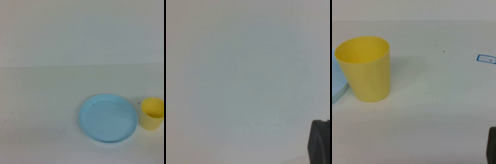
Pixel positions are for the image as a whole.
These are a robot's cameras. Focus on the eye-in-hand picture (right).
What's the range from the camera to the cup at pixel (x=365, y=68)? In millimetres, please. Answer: 272 millimetres.
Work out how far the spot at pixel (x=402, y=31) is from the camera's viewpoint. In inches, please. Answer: 19.3 inches.
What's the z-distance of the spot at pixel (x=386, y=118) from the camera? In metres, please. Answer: 0.292 metres.
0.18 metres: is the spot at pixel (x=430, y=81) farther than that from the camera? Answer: Yes.
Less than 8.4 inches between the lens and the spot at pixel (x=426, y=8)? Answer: No.
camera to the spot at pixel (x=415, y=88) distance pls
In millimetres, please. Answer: 335 millimetres.
